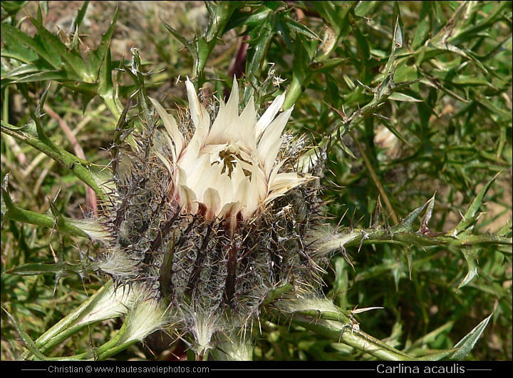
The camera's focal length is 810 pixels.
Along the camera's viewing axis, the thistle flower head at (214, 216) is 20.5 cm out.
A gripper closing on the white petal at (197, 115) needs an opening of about 0.5 cm.
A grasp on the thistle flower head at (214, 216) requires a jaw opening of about 5.3 cm.
